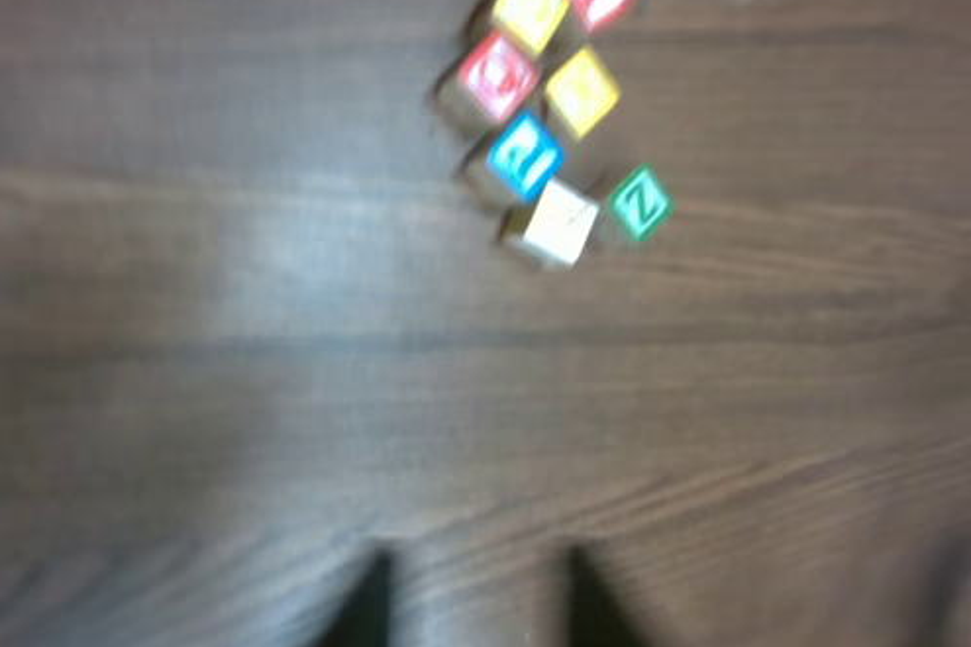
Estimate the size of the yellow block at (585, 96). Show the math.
True span ~ 3.0 cm
Opposite edges: (559, 70), (603, 114)
Span in the image = sqrt((603 - 559)**2 + (114 - 70)**2) = 62 px
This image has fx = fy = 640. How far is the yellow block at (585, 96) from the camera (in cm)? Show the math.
Distance from the camera = focal length * true span / span in the image = 640 * 3.0 / 62 = 31.0 cm
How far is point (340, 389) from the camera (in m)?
0.30
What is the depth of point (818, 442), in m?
0.42
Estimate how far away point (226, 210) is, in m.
0.28
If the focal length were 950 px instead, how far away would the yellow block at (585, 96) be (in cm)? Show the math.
Distance from the camera = focal length * true span / span in the image = 950 * 3.0 / 62 = 46.0 cm
